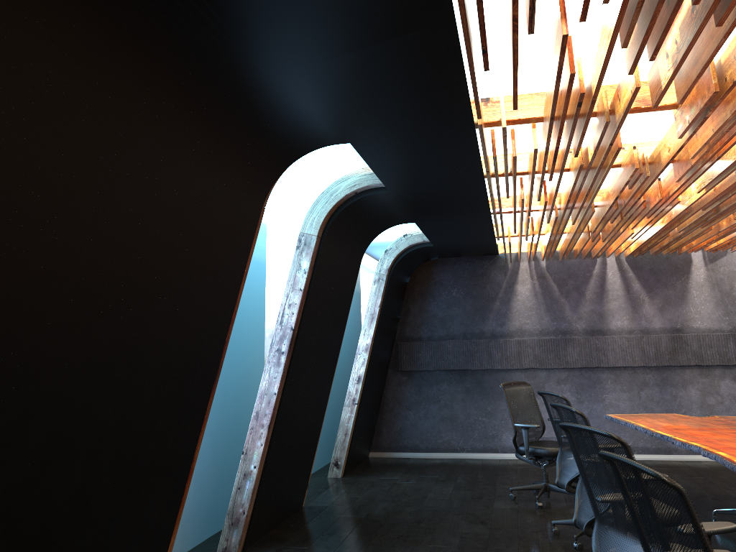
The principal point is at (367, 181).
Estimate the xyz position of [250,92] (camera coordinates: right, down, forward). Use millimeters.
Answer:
(-643, -487, 3448)

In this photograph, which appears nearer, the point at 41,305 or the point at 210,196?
the point at 41,305

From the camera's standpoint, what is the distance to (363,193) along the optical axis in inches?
232

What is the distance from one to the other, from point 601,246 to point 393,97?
6083 mm

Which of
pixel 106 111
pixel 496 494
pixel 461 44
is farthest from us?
pixel 496 494

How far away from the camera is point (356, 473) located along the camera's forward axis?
28.3 ft

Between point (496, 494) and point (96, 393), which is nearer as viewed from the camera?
point (96, 393)

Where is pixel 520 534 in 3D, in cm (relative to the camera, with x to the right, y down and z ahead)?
(136, 315, 562)

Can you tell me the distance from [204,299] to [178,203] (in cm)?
77

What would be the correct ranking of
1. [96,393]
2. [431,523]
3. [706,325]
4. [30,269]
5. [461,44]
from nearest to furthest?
1. [30,269]
2. [96,393]
3. [461,44]
4. [431,523]
5. [706,325]

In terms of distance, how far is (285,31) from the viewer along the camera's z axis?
2.88 meters

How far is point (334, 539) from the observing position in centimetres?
561

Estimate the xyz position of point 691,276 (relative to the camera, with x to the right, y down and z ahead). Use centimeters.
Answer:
(488, 143, 952)

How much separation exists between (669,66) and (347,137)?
203 cm

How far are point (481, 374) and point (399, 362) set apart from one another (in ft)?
4.32

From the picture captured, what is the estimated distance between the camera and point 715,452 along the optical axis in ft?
15.6

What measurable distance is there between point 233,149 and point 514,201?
2.96 metres

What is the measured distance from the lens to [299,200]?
8353 mm

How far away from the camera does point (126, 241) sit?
3.05 m

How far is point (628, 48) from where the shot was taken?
305 centimetres

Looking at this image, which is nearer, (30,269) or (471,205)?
(30,269)

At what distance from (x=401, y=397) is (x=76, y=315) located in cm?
797

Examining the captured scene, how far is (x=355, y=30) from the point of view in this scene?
9.49ft
